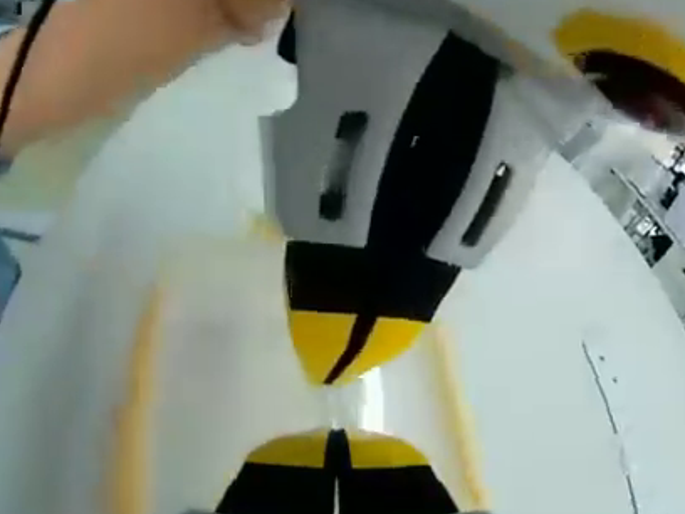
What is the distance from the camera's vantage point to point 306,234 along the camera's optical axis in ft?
0.28

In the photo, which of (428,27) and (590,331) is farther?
(590,331)

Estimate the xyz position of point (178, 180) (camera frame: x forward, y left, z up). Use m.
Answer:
(0.317, 0.160, 0.077)

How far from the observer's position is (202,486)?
0.15 meters

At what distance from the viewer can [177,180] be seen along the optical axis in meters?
0.32

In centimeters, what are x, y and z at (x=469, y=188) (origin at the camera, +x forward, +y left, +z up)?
(8.7, -3.3, 1.8)

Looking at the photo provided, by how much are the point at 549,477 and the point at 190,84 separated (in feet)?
2.24

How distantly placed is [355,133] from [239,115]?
1.447 ft

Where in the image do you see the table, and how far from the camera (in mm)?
(569, 506), 195 mm

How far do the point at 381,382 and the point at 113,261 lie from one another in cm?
21.9

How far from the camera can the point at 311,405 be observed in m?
0.21

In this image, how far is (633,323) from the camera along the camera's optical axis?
44.9 centimetres

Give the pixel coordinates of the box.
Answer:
(217, 372)

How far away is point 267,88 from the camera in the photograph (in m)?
0.56

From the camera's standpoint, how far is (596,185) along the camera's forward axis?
2253mm

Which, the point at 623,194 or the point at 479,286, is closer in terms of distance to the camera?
the point at 479,286

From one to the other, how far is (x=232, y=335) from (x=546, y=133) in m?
0.21

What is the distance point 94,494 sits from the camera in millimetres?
120

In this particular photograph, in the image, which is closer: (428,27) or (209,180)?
(428,27)
